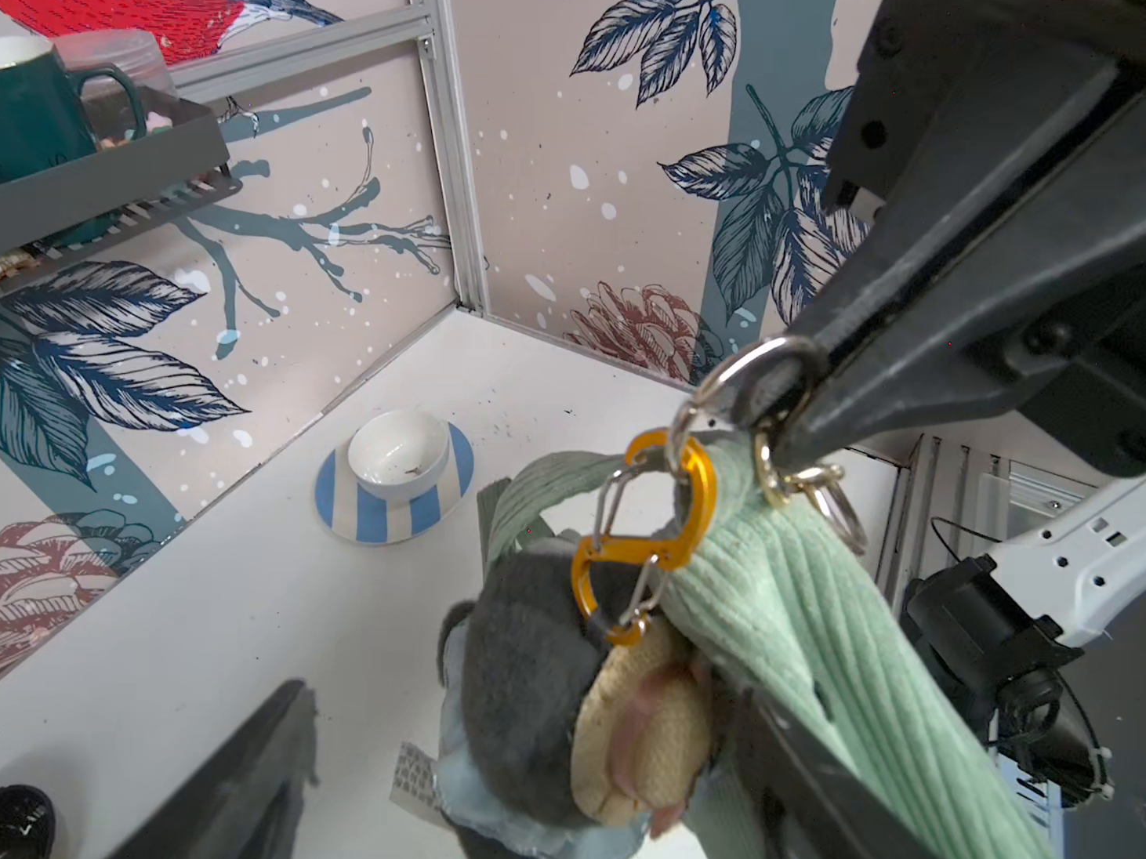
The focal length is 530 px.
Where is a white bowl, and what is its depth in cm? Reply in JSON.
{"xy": [399, 448], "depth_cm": 67.2}
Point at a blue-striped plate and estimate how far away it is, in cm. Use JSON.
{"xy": [373, 520], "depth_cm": 63.3}
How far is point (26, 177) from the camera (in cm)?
34.7
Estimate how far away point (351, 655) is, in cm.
52.7
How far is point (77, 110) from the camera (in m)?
0.365
